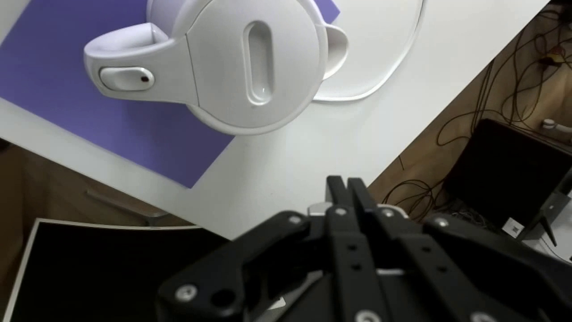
The true length of the oval switch, not its pixel size, is 39mm.
A gripper closing on the oval switch needs an opening of about 17mm.
Checking the kettle against the dark monitor, the farther from the camera turns out to be the dark monitor.
